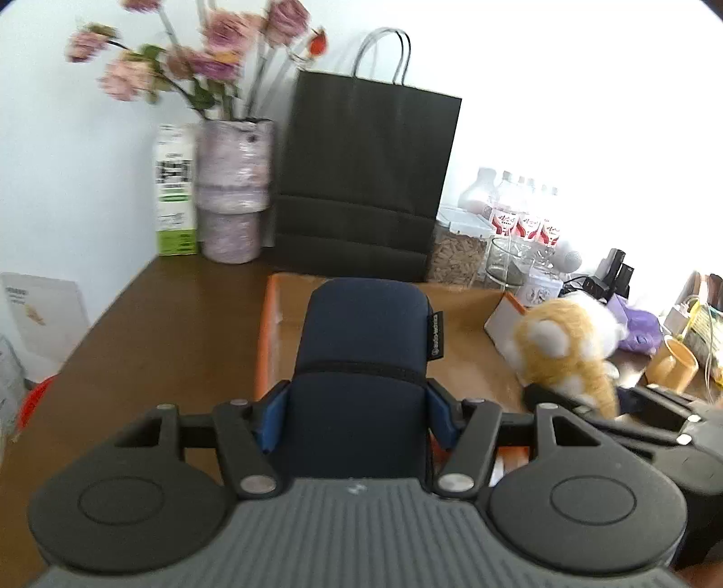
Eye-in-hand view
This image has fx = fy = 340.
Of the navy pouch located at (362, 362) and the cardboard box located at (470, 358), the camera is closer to the navy pouch.
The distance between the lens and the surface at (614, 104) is 49.3 centimeters.
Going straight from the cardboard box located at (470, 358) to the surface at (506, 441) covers 35.6 centimeters.
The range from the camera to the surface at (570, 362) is 16.8 centimeters.
